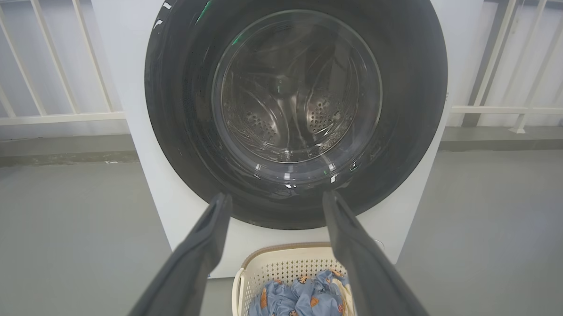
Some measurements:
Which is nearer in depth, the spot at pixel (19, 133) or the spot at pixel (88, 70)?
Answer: the spot at pixel (88, 70)
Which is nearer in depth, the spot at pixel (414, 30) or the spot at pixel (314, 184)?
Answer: the spot at pixel (414, 30)
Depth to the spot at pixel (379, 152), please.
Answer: roughly 42.6 centimeters
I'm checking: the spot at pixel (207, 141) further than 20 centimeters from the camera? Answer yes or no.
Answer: yes
